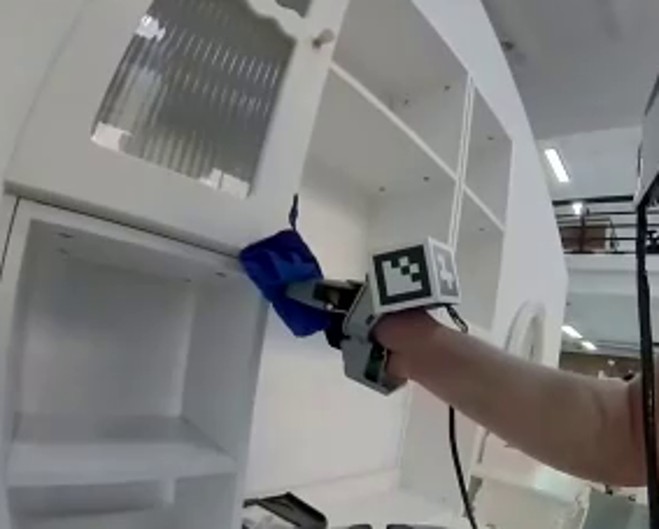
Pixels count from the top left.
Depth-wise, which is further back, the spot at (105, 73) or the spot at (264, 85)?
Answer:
The spot at (264, 85).
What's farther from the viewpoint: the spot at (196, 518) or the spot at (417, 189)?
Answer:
The farther one is the spot at (417, 189).
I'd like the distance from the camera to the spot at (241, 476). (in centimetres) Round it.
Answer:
Its depth is about 40 cm.
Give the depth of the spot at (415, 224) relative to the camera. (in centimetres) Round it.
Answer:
Approximately 79 cm.
